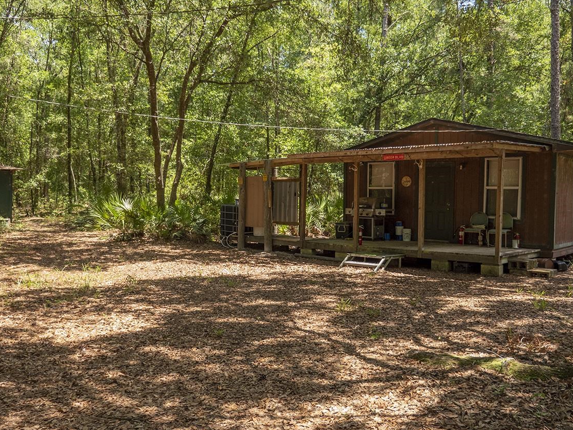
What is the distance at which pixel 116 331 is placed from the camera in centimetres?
521

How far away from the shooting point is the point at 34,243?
40.5 ft

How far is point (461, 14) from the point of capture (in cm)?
923

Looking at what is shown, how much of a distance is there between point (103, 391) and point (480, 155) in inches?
331

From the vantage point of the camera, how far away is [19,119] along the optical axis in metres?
24.9

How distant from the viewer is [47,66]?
2690cm

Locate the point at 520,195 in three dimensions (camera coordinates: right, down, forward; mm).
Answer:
(4981, -418, 10483)

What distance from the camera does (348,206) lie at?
12.9 meters

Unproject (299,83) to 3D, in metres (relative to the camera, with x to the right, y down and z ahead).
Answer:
(0.42, -4.29, 15.91)

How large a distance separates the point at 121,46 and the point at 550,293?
44.0 feet

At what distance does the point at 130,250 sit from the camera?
11656 mm

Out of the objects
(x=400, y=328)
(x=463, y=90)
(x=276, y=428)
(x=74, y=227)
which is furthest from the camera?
(x=463, y=90)

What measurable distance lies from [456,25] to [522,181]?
3603mm

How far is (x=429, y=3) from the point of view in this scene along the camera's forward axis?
22.4 m

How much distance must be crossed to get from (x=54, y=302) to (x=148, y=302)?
1.20 metres

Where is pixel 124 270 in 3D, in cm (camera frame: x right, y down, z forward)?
(-301, 103, 897)

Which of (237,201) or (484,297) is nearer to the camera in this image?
(484,297)

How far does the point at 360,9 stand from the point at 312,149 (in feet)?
27.0

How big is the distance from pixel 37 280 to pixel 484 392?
6.75 meters

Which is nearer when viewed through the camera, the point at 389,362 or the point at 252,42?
the point at 389,362

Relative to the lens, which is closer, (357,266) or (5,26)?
(357,266)

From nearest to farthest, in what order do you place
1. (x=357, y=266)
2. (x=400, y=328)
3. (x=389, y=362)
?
(x=389, y=362), (x=400, y=328), (x=357, y=266)

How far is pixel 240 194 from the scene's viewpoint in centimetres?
1272
